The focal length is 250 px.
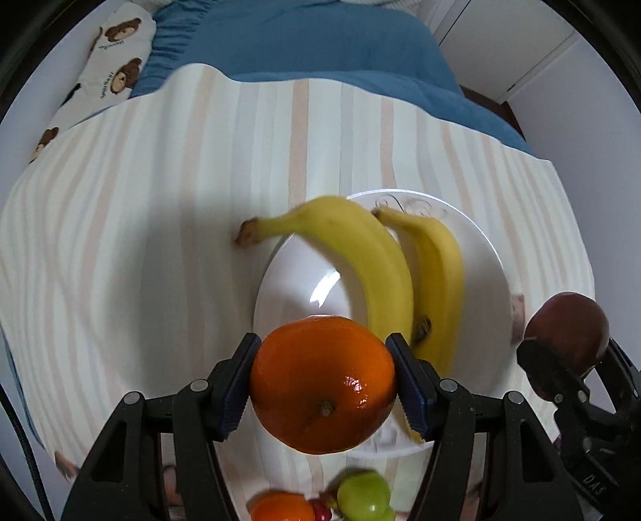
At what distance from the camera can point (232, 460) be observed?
135 millimetres

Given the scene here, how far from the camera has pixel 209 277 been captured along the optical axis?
5.65 inches

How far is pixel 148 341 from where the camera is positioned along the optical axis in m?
0.125

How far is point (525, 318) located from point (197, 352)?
270 mm

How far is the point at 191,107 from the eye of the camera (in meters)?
0.129

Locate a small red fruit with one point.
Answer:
[319, 510]

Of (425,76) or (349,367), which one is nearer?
(349,367)

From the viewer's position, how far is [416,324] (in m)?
0.153

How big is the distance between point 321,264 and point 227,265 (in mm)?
62

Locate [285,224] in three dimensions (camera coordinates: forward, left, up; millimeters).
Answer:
(148, 22, 29)

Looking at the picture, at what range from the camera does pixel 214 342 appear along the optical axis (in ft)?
0.464

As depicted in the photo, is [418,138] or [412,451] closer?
[412,451]

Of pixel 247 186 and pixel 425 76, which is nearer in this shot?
pixel 247 186

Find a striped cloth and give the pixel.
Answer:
(140,241)

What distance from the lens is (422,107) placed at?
0.190 m

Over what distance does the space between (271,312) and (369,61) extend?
812 mm

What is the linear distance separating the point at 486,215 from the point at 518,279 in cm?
6.8

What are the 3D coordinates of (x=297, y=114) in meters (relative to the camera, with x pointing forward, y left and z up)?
(0.158, 0.019, 0.118)

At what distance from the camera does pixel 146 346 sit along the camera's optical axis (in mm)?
124

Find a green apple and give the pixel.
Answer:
(363,495)

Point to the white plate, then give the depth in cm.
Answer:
(301, 281), 16.3 cm
